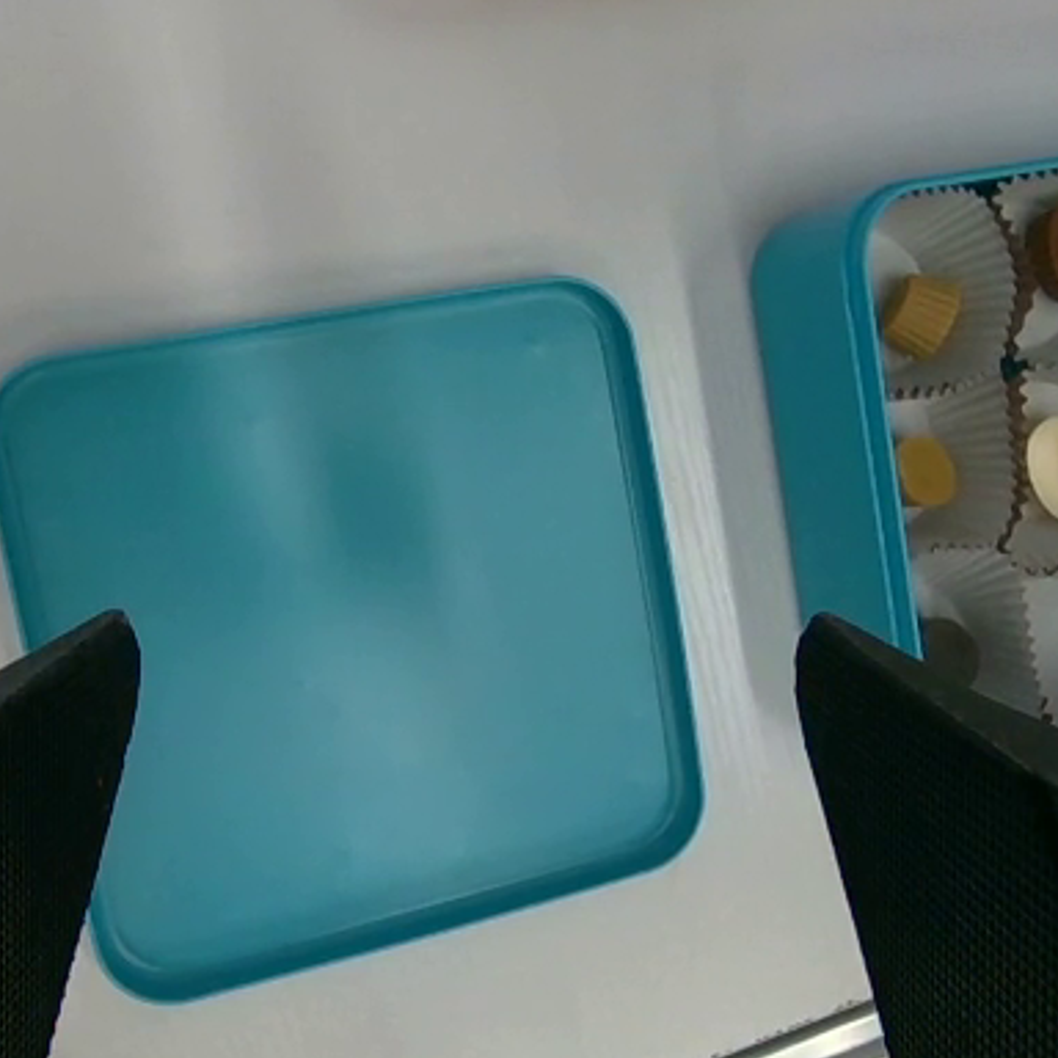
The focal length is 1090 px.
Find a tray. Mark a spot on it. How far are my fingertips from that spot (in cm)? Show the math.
Where the fingertips would meet: pixel (466, 643), depth: about 14.9 cm
Tray: pixel (373, 530), depth: about 31.7 cm
Ahead = object depth - fingertip depth = 31.7 - 14.9 = 16.8 cm
Right of the fingertips: about -3.1 cm
Down from the fingertips: about -1.2 cm
Straight-line distance = sqrt(ahead^2 + right^2 + down^2) = sqrt(16.8^2 + (-3.1)^2 + (-1.2)^2) = 17.1 cm
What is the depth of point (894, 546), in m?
0.298
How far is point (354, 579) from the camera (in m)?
0.316
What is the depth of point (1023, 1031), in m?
0.089
